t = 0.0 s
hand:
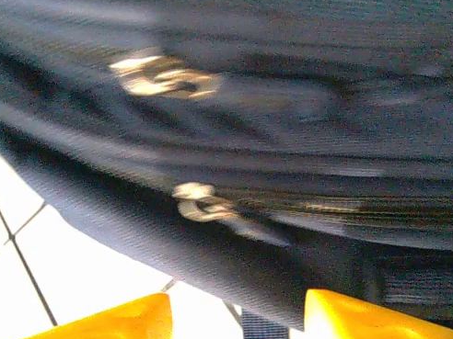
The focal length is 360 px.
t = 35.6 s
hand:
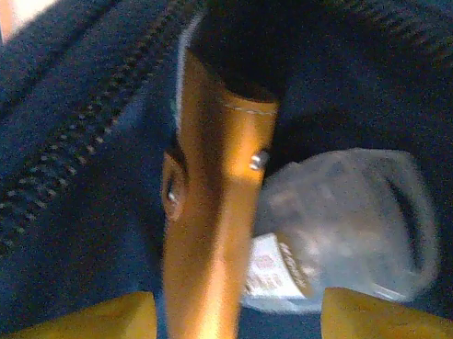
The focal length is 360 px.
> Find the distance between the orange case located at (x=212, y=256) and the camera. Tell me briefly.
Roughly 11.8 centimetres from the viewpoint.
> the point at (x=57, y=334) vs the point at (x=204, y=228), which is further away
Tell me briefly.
The point at (x=204, y=228), I'd say.
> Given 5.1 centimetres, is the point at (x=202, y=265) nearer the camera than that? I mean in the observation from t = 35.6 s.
no
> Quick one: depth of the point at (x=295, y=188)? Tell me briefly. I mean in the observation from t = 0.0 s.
9.3 centimetres.
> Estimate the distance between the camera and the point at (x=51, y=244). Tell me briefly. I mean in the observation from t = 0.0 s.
The camera is 24.1 centimetres from the point at (x=51, y=244).
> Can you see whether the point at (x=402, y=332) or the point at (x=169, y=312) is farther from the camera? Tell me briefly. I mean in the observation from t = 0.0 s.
It would be the point at (x=169, y=312).
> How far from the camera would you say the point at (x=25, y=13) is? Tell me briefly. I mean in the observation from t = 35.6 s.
40.8 centimetres or so.
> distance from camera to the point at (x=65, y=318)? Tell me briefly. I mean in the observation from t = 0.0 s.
Maybe 22.6 centimetres.
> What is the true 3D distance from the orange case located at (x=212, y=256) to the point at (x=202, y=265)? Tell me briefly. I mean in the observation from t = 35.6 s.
I'd say 0.6 centimetres.
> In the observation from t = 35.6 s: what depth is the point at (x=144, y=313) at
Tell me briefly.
Somewhere near 8.4 centimetres.
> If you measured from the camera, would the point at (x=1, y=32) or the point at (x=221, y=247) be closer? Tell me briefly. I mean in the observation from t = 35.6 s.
The point at (x=221, y=247) is closer to the camera.
